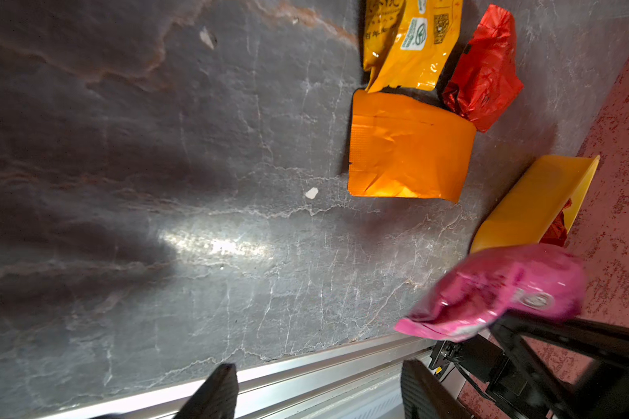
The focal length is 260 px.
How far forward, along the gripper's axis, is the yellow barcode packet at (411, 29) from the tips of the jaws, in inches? 3.2 in
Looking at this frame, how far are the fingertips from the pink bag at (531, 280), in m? 0.125 m
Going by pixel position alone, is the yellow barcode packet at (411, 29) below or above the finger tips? above
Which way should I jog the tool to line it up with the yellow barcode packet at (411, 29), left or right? right
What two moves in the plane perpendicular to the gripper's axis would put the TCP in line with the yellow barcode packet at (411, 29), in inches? right: 1.6 in, up: 4.3 in
